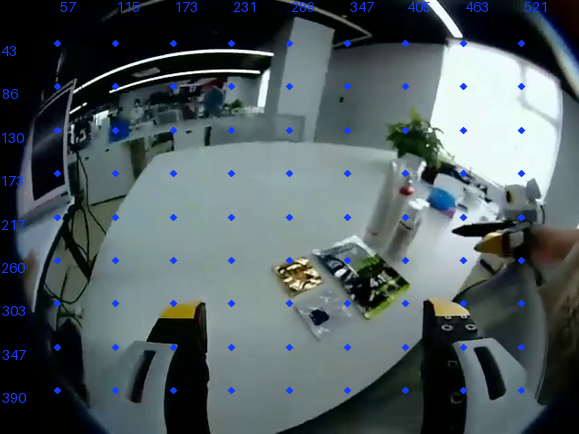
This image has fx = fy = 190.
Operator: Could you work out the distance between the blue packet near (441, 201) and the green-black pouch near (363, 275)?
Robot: 21 inches
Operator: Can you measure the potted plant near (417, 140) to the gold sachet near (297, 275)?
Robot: 38 inches
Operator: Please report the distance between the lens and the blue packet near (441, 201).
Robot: 24 inches
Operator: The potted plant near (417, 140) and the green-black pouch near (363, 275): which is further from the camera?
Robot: the potted plant
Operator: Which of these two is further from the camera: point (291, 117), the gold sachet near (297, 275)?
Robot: point (291, 117)
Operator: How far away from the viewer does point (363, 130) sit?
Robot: 105 inches
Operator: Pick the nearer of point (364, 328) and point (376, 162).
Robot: point (364, 328)
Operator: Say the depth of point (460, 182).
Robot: 22 inches
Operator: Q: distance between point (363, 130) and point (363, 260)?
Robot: 113 inches
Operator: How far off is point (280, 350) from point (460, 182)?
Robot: 31 inches
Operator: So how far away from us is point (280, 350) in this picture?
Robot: 8 inches
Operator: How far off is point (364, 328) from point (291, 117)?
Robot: 82 inches
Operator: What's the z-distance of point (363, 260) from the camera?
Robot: 13 inches
